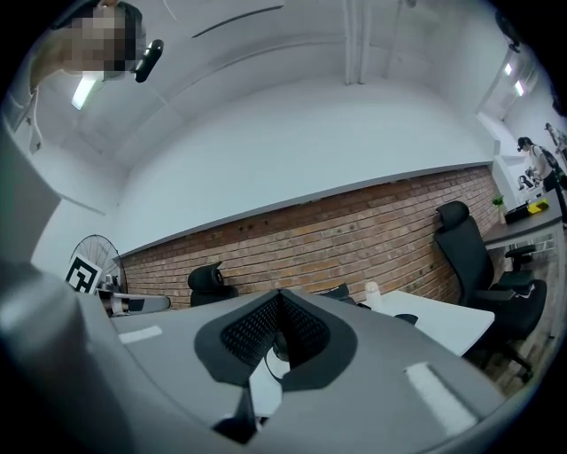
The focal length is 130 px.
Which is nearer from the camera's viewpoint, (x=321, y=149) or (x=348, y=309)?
(x=348, y=309)

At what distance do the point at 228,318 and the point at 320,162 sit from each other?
0.898 meters

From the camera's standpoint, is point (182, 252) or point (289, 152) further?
point (182, 252)

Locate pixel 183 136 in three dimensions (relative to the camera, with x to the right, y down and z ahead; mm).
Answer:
(-1284, -1139, 1300)

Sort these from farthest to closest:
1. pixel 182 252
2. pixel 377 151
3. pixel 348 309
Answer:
pixel 182 252, pixel 377 151, pixel 348 309

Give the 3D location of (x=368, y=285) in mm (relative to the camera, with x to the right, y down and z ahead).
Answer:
(398, 287, 525)

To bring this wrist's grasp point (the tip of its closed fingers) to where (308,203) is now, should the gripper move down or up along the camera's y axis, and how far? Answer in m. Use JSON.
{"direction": "up", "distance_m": 0.191}

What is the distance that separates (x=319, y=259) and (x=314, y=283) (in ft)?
0.474

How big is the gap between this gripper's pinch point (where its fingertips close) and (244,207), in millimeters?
752

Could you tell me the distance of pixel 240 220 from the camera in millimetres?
944

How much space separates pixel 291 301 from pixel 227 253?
0.915 meters

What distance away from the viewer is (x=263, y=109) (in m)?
1.115

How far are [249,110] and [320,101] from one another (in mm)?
742

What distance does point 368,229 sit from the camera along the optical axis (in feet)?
2.461

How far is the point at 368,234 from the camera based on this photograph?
74.0 cm

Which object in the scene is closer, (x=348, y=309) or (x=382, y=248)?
(x=348, y=309)

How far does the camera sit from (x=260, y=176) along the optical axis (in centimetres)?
85.3

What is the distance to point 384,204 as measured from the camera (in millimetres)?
764

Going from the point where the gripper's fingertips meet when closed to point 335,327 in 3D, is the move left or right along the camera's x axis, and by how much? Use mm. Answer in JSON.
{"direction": "right", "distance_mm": 33}

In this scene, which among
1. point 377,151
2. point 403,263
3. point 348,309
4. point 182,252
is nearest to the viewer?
point 348,309

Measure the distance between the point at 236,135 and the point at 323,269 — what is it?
4.291ft

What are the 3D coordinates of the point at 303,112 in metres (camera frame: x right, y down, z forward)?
(0.182, -1.009, 0.988)

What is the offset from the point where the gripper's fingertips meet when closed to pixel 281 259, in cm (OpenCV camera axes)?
(-0.5, 16.5, 70.3)

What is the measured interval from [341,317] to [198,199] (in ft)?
3.658

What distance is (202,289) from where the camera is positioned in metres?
0.679

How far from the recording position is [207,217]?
0.846 m

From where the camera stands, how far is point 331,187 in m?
0.728
